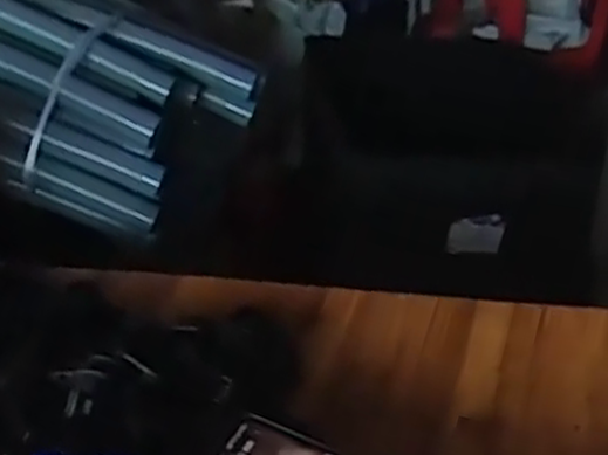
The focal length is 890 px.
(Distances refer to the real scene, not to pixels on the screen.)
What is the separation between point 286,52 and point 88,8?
813 millimetres

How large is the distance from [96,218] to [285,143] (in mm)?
809

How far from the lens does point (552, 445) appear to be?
1.418 ft

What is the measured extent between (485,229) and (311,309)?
2.700 feet

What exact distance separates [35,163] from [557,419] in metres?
0.524

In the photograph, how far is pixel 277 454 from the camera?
382 mm

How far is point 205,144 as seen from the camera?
1.521 metres

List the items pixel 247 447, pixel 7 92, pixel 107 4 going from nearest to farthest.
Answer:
pixel 247 447
pixel 7 92
pixel 107 4

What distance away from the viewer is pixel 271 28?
1.643m

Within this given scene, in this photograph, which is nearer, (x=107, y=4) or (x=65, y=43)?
(x=65, y=43)

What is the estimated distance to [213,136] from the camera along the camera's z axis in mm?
1508

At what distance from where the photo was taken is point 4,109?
31.20 inches

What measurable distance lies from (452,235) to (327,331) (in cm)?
84.7

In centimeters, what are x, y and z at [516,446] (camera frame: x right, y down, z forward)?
(10.7, 11.0, 43.5)

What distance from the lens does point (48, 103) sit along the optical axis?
2.604 feet

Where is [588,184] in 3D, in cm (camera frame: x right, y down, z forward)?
(38.7, -5.7, 120.2)

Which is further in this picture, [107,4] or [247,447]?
[107,4]

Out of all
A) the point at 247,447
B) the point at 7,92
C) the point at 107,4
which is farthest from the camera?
the point at 107,4

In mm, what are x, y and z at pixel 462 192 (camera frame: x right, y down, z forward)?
(237, -51, 1327)

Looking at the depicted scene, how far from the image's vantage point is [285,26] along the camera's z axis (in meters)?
1.681

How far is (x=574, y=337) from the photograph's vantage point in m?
0.500

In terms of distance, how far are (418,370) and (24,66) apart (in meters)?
0.491
